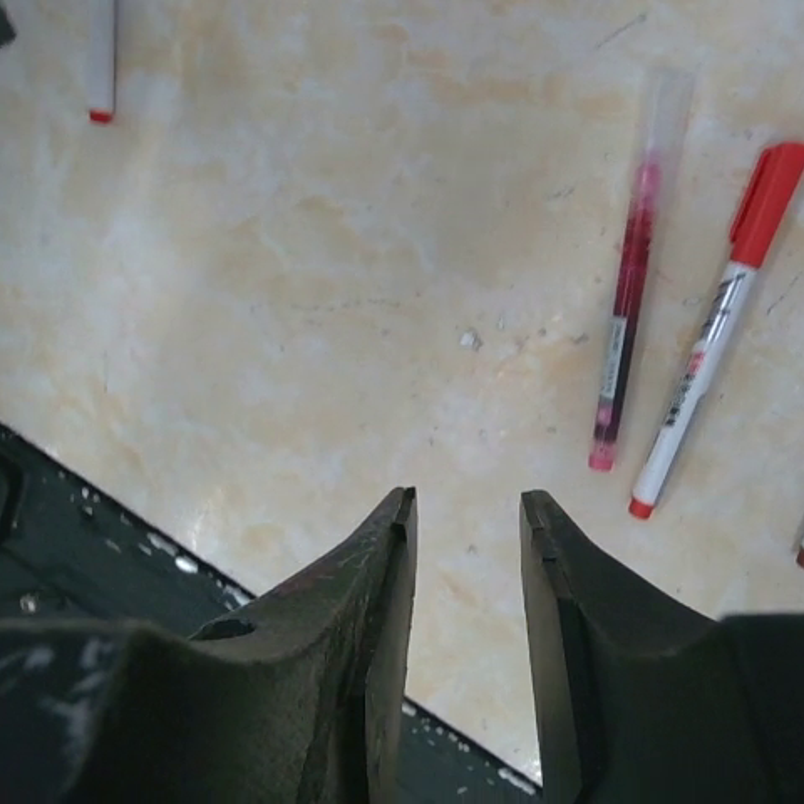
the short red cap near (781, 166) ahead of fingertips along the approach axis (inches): 4
